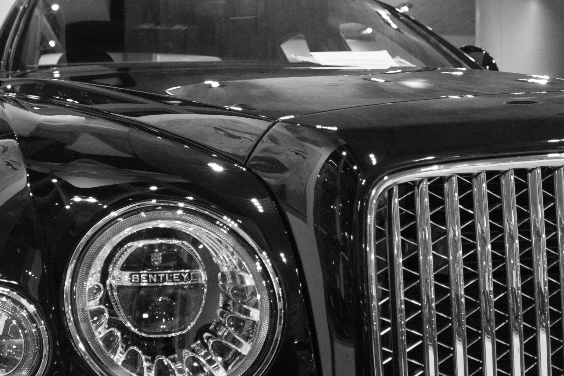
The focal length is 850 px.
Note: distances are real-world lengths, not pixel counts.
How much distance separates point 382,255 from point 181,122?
35 cm

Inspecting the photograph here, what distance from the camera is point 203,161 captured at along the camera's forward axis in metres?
0.98

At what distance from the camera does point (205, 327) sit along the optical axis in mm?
917

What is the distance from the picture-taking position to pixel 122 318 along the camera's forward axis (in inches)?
35.8

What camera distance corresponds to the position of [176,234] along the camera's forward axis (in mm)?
924

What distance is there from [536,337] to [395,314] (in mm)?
188

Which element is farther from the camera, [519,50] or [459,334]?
[519,50]

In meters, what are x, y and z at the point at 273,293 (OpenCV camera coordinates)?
(-0.01, 0.11, 0.91)

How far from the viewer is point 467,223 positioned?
3.06 feet

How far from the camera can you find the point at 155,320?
0.91 metres

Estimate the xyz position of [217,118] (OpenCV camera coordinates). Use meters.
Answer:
(-0.08, -0.09, 1.11)

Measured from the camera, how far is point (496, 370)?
3.10 ft

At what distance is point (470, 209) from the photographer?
0.94 m

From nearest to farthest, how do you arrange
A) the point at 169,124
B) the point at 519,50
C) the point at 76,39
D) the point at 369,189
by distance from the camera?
1. the point at 369,189
2. the point at 169,124
3. the point at 76,39
4. the point at 519,50

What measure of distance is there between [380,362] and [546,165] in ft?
0.96

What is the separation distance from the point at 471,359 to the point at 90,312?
424mm

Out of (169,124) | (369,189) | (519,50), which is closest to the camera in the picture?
(369,189)

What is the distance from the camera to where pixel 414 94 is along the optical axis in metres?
1.18

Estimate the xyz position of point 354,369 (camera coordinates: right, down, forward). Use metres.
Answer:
(0.08, 0.19, 0.89)

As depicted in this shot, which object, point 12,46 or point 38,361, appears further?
point 12,46

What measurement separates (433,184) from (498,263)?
0.39ft

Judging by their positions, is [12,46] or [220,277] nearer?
[220,277]

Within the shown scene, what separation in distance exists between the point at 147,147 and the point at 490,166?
402mm
